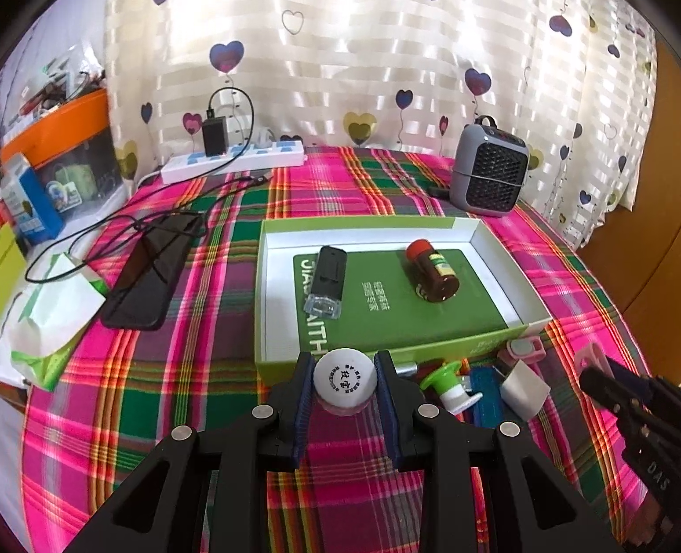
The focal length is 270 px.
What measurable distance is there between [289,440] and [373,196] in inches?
13.28

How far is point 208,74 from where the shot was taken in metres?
0.347

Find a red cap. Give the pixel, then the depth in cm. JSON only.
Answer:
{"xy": [419, 249], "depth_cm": 23.7}

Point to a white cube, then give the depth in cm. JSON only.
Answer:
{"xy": [525, 389], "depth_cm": 15.3}

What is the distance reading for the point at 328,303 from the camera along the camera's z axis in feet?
0.644

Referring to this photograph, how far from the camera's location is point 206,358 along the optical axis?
175 mm

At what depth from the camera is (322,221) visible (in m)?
0.252

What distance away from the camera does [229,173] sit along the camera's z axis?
39.9cm

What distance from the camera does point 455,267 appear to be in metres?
0.265

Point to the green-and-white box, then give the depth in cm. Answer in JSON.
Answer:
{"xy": [496, 250], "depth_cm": 25.6}

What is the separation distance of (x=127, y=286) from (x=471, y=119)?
2.279ft

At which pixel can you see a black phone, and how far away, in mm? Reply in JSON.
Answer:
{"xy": [149, 277], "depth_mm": 214}

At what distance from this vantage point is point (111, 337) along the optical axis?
17.2 cm

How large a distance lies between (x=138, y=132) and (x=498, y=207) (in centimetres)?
62.2

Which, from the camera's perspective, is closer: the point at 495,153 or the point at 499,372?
the point at 499,372

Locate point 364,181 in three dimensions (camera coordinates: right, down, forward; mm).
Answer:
(36, -146, 398)

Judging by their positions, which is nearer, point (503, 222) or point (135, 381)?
point (135, 381)

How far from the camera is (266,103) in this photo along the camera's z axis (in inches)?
16.57

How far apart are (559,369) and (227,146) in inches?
22.36

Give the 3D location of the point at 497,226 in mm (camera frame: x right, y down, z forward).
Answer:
(225, -75, 339)

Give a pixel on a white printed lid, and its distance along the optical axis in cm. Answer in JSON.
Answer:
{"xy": [344, 378], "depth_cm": 10.2}

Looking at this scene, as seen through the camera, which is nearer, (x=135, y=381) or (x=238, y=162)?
(x=135, y=381)
